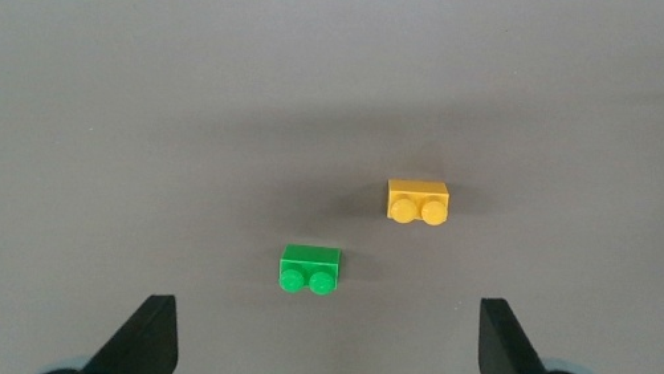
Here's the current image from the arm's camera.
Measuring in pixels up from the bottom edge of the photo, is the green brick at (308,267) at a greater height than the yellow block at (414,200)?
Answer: no
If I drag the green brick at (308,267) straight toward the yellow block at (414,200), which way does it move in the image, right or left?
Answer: right
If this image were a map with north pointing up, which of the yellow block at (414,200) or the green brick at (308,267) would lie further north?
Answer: the yellow block
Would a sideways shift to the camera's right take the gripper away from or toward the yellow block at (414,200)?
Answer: toward
